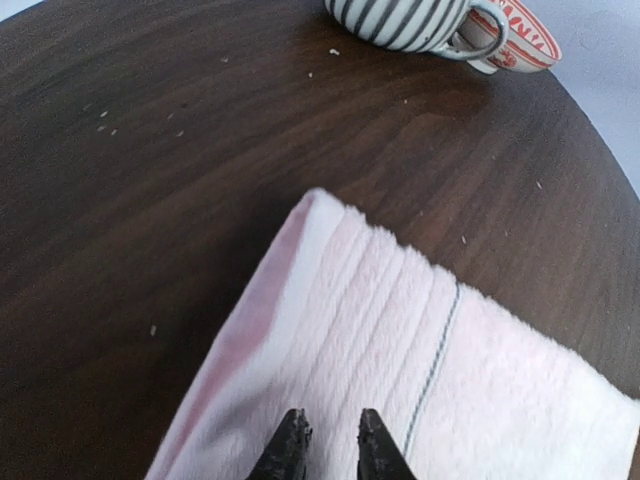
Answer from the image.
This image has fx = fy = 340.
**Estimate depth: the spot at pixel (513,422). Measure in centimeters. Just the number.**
12.7

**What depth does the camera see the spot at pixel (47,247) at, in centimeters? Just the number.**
9.5

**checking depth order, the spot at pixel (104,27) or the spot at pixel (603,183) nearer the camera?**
spot at pixel (104,27)

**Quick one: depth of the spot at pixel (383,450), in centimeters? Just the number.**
6.8

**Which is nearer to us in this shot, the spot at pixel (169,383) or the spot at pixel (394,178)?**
spot at pixel (169,383)

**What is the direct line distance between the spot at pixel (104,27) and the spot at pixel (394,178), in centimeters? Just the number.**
18.5

